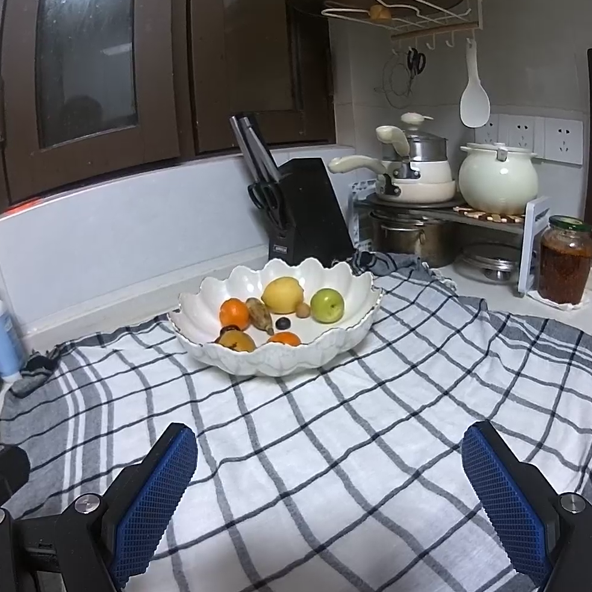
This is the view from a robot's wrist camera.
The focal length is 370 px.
Is the strip of image to the left of the jar at pixel (x=566, y=261) wider than the strip to its right?
yes
If the green apple at pixel (x=327, y=304) were pushed toward the right edge of the photo, would it get horizontally farther from the jar at pixel (x=566, y=261)?
no
Suppose the photo fades out column by column, beginning on the left. Is the white scalloped bowl at pixel (x=203, y=303) gone before the middle of the picture?
yes
Suppose I mirror this picture across its vertical axis. Would the white scalloped bowl at pixel (x=203, y=303) then appear on the right or left?
right
